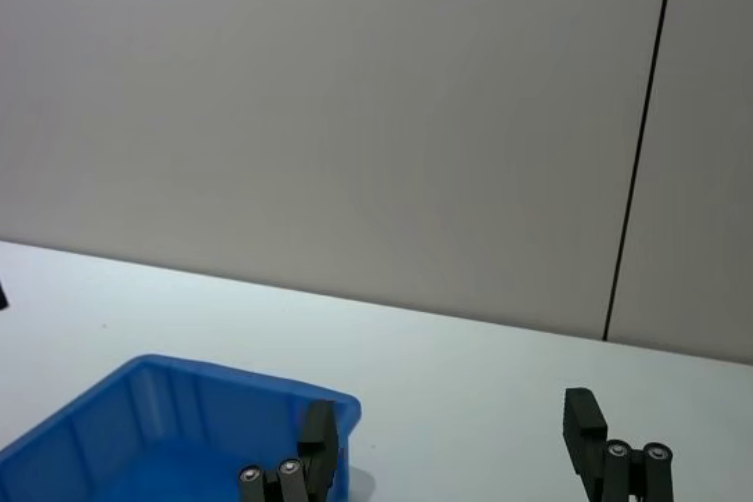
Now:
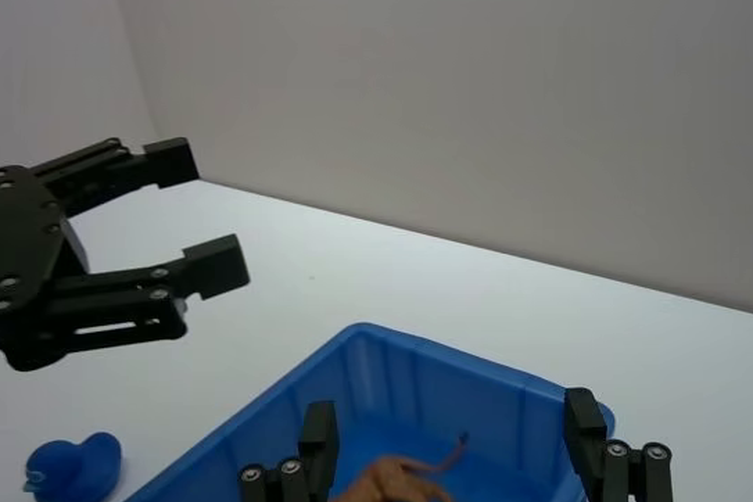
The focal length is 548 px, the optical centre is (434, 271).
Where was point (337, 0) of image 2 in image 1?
[125, 60]
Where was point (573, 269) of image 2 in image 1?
[361, 301]
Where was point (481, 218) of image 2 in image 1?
[278, 260]
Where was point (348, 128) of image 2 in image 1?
[143, 179]
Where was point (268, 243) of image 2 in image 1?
[56, 294]
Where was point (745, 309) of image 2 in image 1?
[496, 323]
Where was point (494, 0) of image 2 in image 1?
[273, 70]
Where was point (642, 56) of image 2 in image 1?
[396, 121]
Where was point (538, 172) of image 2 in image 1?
[324, 217]
